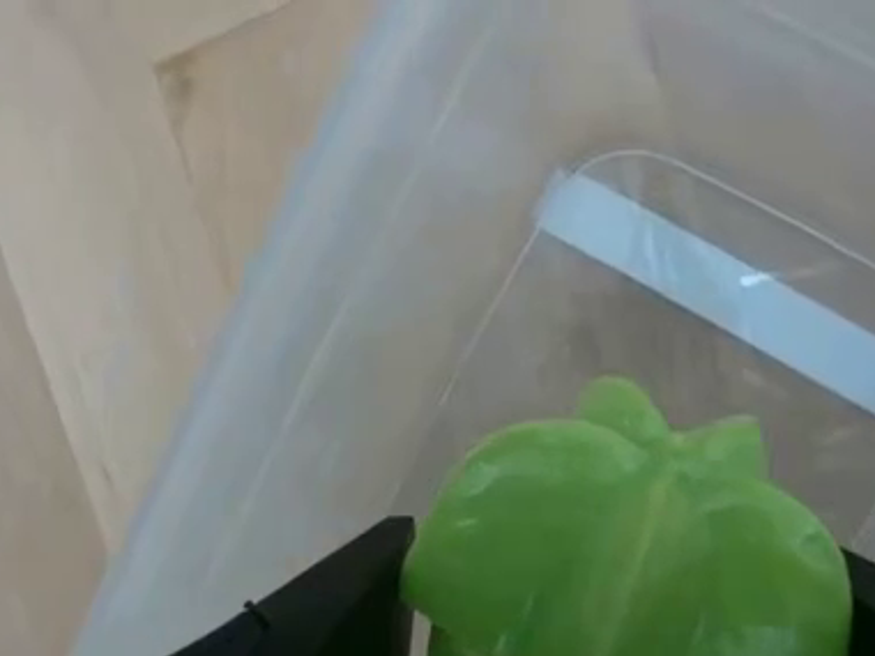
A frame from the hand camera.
Measured at the fingertips, my distance to the pale green lobed toy vegetable @ (629, 611) is 3 cm.
